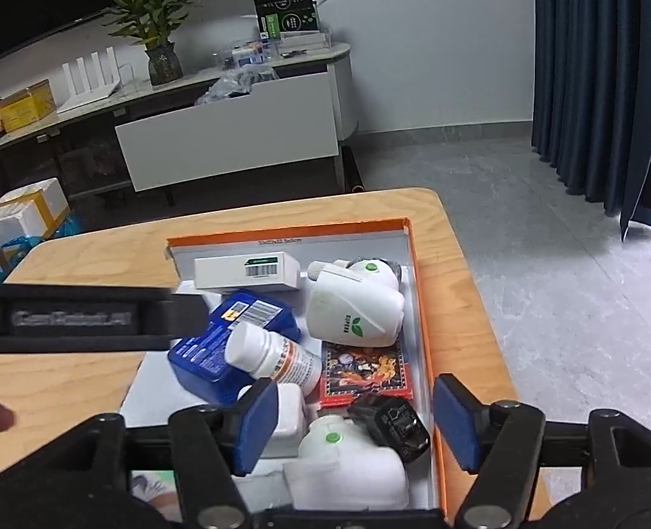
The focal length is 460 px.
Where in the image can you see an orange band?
(280,369)

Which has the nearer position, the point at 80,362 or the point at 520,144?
the point at 80,362

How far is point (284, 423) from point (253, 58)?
3.889ft

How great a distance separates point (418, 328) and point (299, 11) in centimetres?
132.5

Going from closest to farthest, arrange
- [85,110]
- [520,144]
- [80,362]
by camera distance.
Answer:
[80,362] → [85,110] → [520,144]

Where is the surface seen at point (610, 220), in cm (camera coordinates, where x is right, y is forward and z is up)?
(79.8, 109.6, 12.9)

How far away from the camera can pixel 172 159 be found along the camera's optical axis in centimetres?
118.9

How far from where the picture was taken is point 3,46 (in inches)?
49.98

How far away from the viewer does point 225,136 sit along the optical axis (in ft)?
3.82

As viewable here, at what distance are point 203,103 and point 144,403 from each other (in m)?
0.97

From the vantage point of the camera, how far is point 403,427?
0.22 m

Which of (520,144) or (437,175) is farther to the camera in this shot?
(520,144)

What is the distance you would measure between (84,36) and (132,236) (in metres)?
1.28

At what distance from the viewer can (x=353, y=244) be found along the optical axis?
0.39 metres

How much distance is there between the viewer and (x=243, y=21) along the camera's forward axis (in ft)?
4.56

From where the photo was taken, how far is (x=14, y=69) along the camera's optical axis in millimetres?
1370

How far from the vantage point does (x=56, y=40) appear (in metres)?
1.33

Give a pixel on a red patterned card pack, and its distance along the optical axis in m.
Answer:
(367, 373), 0.282 m

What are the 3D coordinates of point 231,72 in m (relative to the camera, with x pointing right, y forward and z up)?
(-0.261, 1.155, 0.525)
